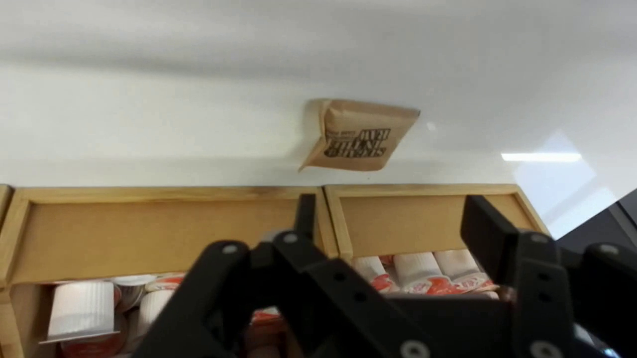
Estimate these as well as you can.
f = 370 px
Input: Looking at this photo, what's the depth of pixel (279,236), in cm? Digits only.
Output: 12.5
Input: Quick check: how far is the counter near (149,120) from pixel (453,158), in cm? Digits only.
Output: 18.2
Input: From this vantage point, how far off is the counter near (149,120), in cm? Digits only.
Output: 16.8
